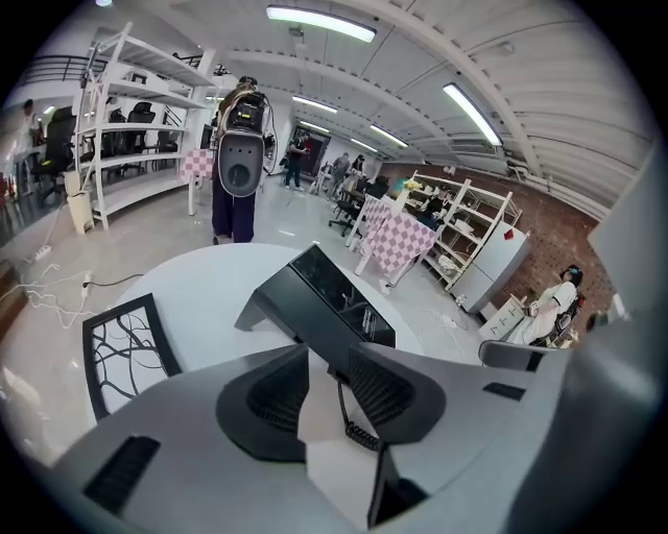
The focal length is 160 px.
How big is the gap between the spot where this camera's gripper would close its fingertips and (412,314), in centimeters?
169.9

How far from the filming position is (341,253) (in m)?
2.022

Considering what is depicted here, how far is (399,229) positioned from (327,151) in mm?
5308

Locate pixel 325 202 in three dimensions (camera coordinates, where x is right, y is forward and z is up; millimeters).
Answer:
(-94, 4206, 1853)

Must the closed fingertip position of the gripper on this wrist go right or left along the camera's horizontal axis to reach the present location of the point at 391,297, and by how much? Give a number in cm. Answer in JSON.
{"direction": "right", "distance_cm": 67.7}

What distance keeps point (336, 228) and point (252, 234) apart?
5.392 ft

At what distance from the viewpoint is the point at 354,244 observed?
217.5 centimetres

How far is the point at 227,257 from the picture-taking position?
0.914ft

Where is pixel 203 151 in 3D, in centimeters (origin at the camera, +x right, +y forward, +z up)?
(-121.7, 107.2, 114.3)

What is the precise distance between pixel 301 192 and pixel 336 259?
11.121ft

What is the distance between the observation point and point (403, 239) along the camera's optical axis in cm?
144.8

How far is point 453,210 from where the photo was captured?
253.8cm

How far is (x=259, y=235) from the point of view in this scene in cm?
166.9

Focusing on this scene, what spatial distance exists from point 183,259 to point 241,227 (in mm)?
1241

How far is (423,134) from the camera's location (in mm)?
2927

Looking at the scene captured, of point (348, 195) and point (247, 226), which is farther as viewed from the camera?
point (348, 195)

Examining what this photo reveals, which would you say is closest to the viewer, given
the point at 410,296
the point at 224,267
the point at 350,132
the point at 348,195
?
the point at 224,267

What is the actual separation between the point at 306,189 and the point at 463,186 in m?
4.337

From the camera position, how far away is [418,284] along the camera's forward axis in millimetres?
2171

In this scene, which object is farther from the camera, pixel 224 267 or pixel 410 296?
pixel 410 296

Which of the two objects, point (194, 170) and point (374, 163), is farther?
point (374, 163)

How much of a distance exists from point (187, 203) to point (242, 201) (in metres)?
1.331

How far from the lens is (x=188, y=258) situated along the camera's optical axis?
23.2 centimetres

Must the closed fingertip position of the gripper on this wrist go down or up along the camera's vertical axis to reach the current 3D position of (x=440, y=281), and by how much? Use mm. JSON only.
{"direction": "down", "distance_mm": 184}

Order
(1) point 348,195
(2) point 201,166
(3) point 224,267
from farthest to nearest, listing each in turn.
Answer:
(1) point 348,195 → (2) point 201,166 → (3) point 224,267

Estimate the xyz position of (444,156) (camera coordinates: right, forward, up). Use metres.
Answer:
(3.253, 3.291, 3.163)

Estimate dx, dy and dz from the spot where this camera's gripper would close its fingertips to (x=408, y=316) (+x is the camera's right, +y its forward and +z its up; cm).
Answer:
(79.9, 134.3, -42.7)
